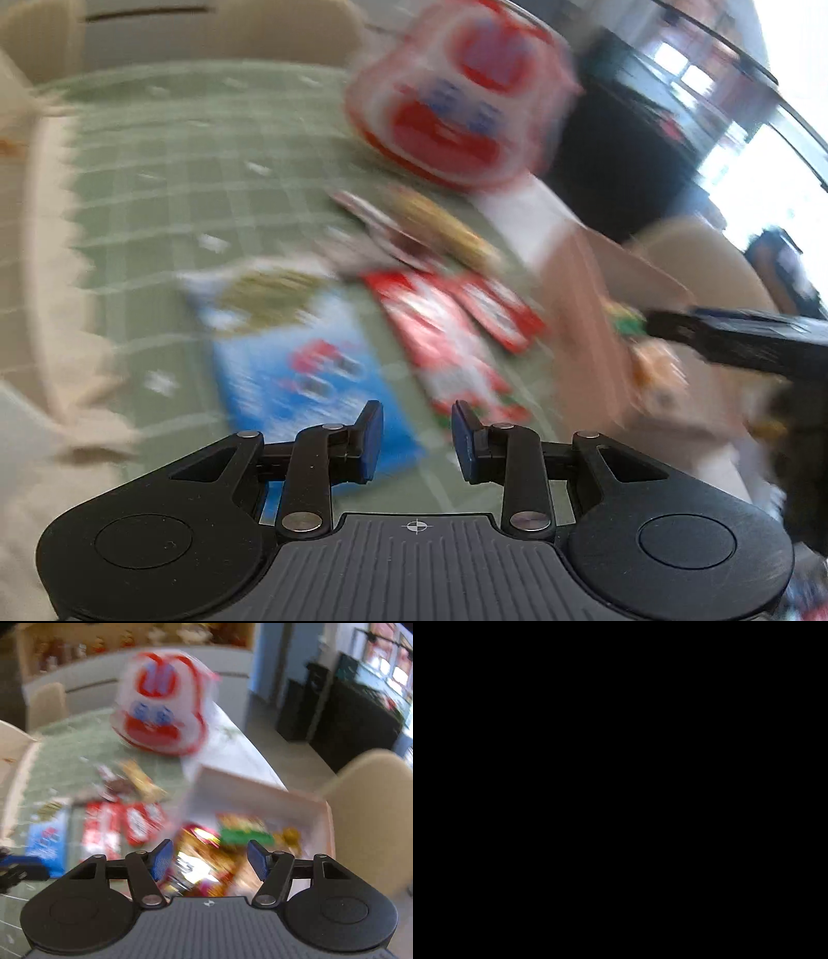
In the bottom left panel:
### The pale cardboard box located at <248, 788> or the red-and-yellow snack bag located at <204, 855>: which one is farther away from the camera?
the pale cardboard box

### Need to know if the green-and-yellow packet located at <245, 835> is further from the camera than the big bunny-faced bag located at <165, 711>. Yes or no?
no

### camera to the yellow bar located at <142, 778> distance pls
approx. 30.0cm

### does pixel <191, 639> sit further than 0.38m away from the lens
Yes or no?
yes

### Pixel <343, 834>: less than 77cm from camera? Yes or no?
yes

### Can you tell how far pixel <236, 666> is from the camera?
approx. 107.5cm

